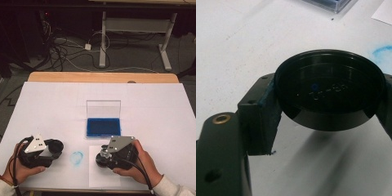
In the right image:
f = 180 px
> The lid at (330,87) is how far from the point at (242,32)?
Approximately 5.5 in.
> The point at (337,109) is how far from the point at (336,166)?
Approximately 2.0 in.
> The point at (332,184) is how far from the point at (284,158)?
Approximately 1.4 in.
